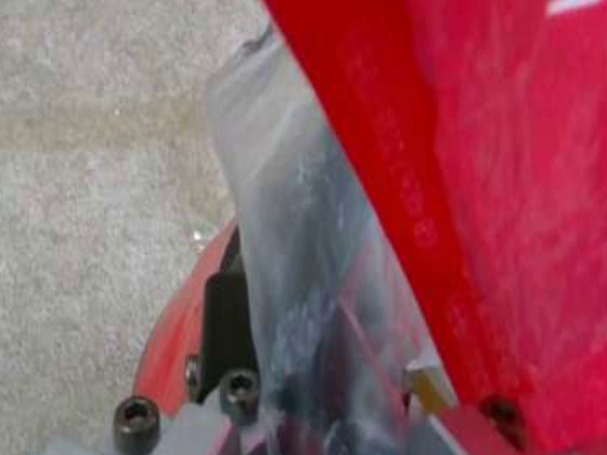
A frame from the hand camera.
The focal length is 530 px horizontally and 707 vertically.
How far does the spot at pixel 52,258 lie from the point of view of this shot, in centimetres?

Depth: 41.7 centimetres.

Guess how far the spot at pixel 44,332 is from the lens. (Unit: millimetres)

Looks like 386 millimetres.

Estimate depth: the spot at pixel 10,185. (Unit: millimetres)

The camera is 427 millimetres from the spot at pixel 10,185.

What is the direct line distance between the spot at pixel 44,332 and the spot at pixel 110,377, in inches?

About 2.3 inches.

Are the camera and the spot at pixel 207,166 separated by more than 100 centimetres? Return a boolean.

False

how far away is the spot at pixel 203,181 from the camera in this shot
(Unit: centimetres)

That's 53.5 centimetres.

